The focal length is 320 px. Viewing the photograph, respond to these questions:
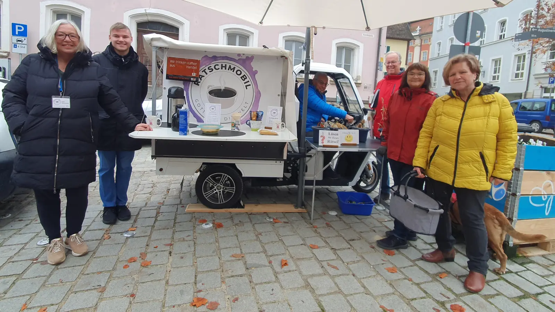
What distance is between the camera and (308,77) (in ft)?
12.5

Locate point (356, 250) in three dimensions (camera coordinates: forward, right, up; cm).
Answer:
(314, 76, -92)

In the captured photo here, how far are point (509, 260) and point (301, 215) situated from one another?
83.5 inches

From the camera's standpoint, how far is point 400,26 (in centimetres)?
2706

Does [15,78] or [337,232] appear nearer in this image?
[15,78]

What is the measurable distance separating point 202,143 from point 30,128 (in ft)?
5.04

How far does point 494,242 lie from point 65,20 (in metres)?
4.13

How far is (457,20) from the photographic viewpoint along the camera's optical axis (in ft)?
13.9

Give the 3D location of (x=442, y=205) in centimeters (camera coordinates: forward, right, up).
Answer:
(271, 138, -41)

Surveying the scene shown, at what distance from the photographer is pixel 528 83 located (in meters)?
22.9

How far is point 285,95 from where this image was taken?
13.5ft

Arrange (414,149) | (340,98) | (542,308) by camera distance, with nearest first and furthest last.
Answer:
(542,308), (414,149), (340,98)

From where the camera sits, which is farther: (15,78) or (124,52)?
(124,52)

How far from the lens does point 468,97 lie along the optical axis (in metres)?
2.54

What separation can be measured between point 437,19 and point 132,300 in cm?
4201

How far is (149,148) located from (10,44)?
20.7ft

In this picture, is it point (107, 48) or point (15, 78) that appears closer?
point (15, 78)

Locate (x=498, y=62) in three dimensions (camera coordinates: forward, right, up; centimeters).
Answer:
(2619, 1791, 760)

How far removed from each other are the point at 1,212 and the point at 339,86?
186 inches

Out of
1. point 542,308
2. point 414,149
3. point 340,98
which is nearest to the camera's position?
point 542,308

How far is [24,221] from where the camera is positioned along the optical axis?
139 inches

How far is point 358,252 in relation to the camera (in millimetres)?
3111

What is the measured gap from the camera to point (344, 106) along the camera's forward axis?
5.14m
